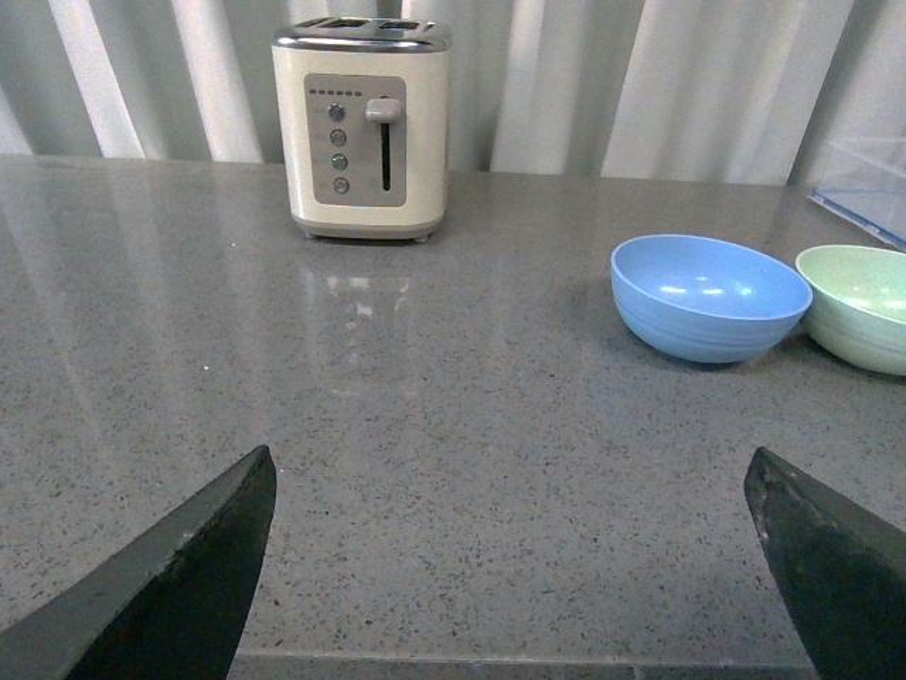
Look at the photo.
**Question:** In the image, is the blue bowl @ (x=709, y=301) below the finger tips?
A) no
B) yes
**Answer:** A

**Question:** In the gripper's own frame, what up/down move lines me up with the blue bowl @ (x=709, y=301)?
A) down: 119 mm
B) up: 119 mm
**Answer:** A

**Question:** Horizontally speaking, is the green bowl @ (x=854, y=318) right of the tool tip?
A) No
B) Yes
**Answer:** B

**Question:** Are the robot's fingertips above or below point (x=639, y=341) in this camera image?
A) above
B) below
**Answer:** B

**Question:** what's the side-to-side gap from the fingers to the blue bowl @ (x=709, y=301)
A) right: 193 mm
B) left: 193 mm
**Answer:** A

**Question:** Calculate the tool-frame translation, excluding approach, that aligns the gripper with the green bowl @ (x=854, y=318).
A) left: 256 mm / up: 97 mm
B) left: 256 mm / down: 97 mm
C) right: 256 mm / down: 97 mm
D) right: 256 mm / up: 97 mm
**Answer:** C

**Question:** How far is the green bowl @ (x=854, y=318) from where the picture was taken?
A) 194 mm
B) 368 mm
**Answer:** B

